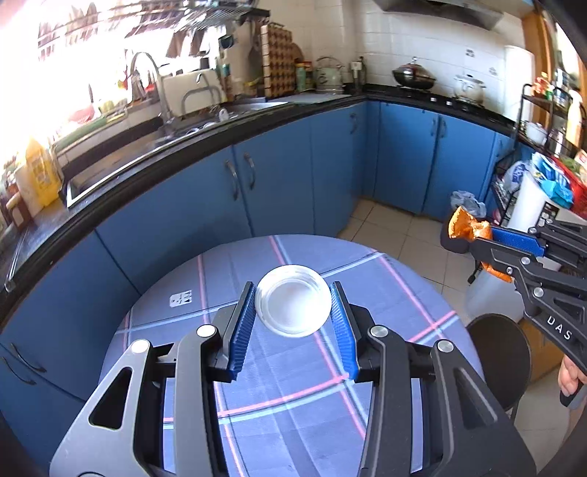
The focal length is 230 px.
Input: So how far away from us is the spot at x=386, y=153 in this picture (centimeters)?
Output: Roughly 129.6cm.
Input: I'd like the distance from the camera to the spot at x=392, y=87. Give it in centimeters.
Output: Roughly 133.1cm.
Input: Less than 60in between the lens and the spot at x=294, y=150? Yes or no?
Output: Yes.
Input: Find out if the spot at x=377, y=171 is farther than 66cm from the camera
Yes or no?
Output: Yes.
